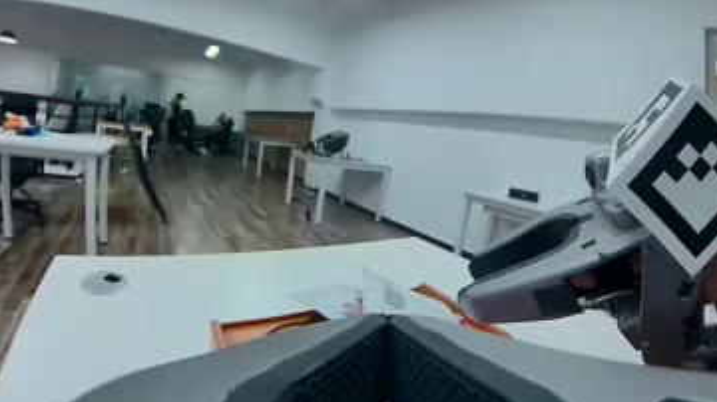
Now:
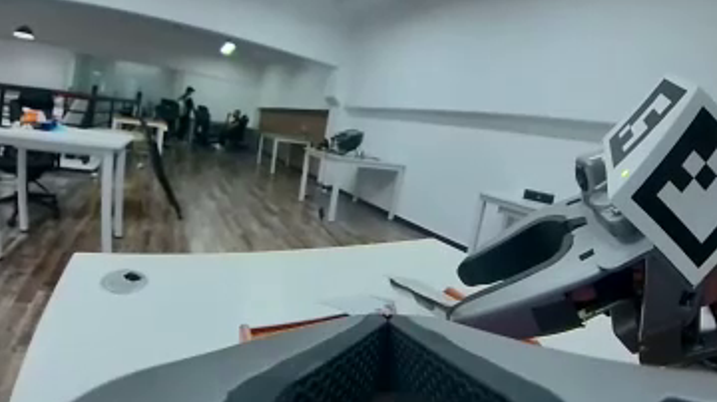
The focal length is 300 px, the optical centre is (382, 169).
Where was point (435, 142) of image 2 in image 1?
[420, 142]
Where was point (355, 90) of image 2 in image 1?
[340, 92]
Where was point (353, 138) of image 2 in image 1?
[339, 140]
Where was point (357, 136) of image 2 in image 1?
[343, 138]
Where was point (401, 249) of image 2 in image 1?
[387, 249]
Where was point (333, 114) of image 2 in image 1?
[319, 116]
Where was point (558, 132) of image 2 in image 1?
[542, 130]
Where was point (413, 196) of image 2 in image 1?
[399, 196]
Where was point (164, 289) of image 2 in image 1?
[145, 290]
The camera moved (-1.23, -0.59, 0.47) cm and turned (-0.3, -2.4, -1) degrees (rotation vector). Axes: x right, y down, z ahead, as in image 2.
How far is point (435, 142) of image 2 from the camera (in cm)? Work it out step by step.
Match in image 1: (420, 142)
Lens distortion: small
Corrected for the turn = (420, 142) rotated by (0.3, 2.4, 1) degrees = (433, 141)
Parallax in x = 433 - 435 = -2 px, too small to triangulate
Depth ≈ 335.3 cm
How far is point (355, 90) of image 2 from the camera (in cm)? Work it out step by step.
Match in image 1: (340, 92)
Lens distortion: small
Corrected for the turn = (340, 92) rotated by (0.3, 2.4, 1) degrees = (354, 90)
Parallax in x = 354 - 355 = -1 px, too small to triangulate
Depth ≈ 445.8 cm
